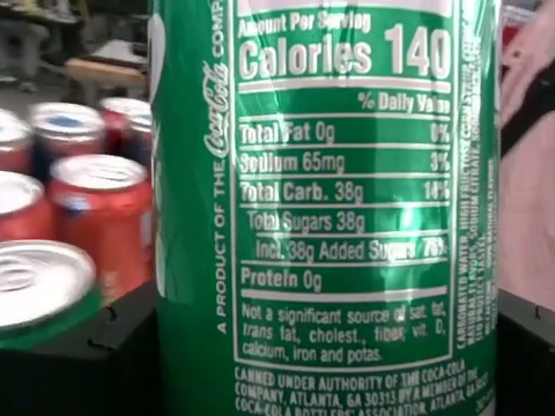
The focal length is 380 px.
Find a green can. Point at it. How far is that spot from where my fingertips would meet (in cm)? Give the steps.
Where the fingertips would meet: pixel (310, 277), depth ≈ 11.0 cm
Green can: pixel (324, 103), depth ≈ 5.7 cm
Forward = object depth - fingertip depth = 5.7 - 11.0 = -5.3 cm
Right of the fingertips ≈ -0.3 cm
Down from the fingertips ≈ -3.5 cm
Straight-line distance = √(forward² + right² + down²) = √((-5.3)² + (-0.3)² + (-3.5)²) = 6.4 cm
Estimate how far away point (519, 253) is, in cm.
231.0
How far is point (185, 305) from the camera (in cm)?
6.3
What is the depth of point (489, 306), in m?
0.065
